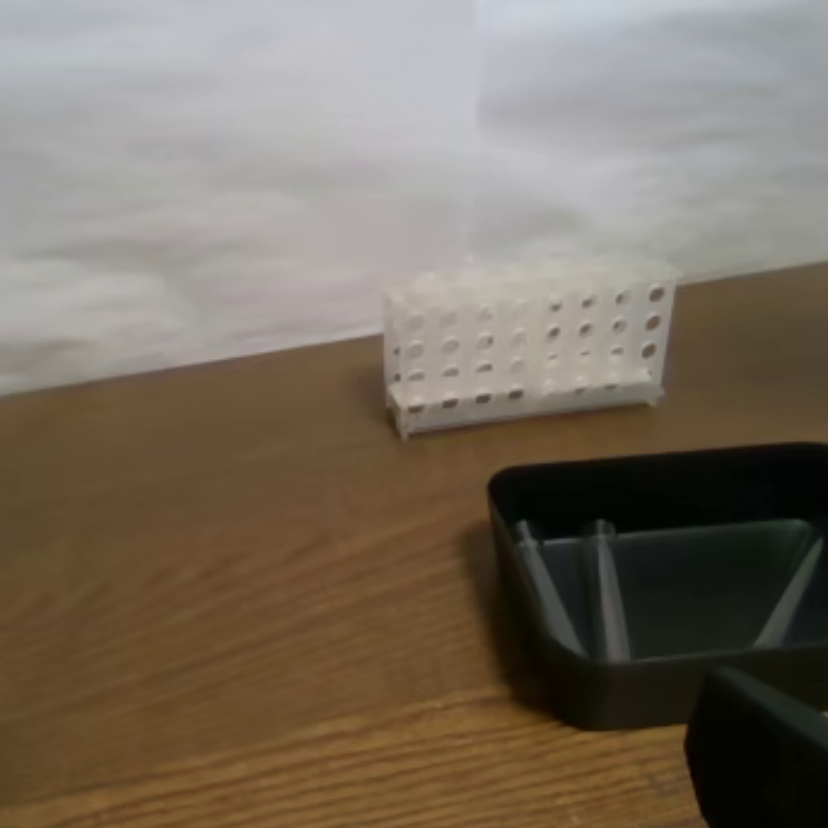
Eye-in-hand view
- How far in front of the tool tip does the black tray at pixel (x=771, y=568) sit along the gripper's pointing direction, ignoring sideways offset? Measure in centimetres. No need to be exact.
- Roughly 24 cm
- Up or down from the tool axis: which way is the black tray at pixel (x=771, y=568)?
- Down
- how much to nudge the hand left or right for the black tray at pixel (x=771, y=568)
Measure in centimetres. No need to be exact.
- Right: 22 cm
